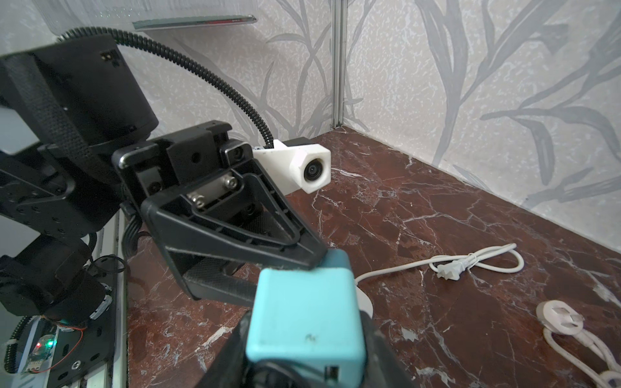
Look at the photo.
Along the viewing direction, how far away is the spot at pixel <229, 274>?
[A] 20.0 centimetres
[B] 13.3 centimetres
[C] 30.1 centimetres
[B] 13.3 centimetres
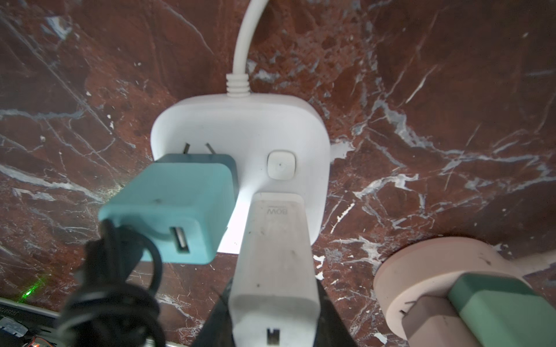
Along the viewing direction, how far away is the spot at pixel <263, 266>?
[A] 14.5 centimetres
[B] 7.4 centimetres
[B] 7.4 centimetres
